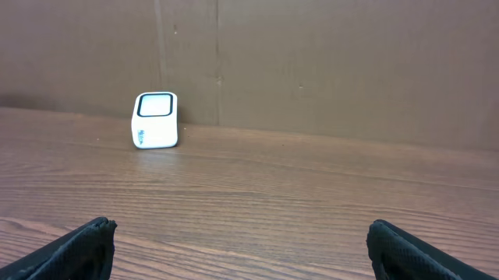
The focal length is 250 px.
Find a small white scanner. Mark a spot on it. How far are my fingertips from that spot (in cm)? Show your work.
Where the fingertips would meet: pixel (246, 231), depth: about 9.5 cm
Small white scanner: pixel (154, 135), depth: about 51.6 cm
Ahead = object depth - fingertip depth = 51.6 - 9.5 = 42.1 cm
Right of the fingertips: about -18.9 cm
Down from the fingertips: about -4.1 cm
Straight-line distance = sqrt(ahead^2 + right^2 + down^2) = sqrt(42.1^2 + (-18.9)^2 + (-4.1)^2) = 46.3 cm
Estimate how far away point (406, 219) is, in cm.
36.3
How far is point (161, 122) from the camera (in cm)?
51.5
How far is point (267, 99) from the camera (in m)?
0.606
